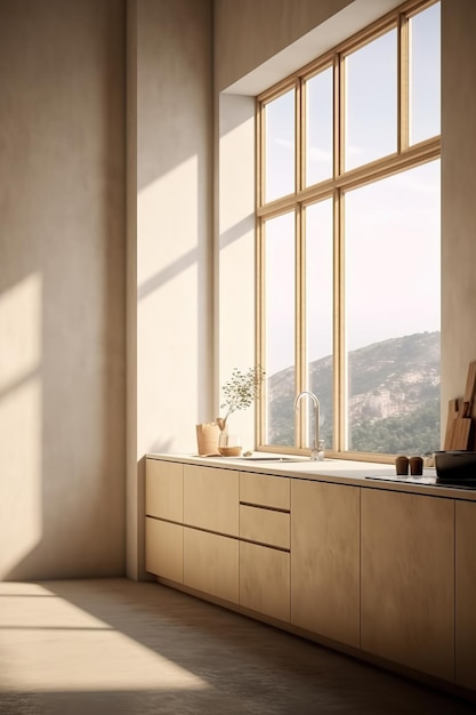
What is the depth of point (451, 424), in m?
5.104
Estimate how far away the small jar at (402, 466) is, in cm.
497.3
